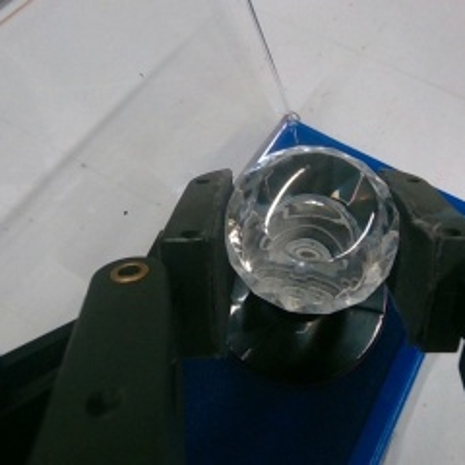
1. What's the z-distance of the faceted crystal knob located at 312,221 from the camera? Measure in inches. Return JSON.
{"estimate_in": 3.3}
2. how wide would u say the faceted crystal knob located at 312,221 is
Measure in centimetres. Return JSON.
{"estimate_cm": 3.5}
